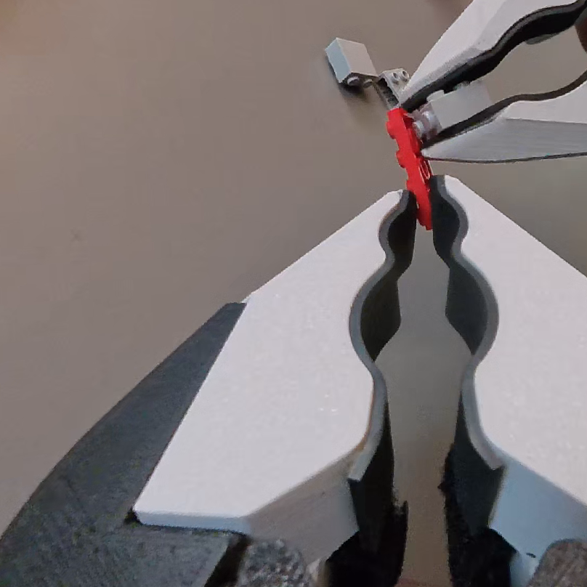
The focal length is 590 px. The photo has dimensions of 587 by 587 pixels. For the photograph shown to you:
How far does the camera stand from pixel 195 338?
94 millimetres

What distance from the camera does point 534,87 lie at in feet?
1.151

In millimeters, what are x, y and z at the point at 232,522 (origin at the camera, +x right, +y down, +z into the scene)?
(-5, 25, 69)

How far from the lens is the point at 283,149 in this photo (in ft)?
0.659

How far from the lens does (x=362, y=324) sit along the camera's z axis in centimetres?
9.4

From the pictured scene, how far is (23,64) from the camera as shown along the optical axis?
0.529ft

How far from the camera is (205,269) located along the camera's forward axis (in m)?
0.167

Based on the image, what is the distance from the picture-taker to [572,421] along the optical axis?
70 mm

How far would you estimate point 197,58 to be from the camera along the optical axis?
7.68 inches

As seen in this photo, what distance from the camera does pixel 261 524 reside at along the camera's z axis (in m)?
0.068
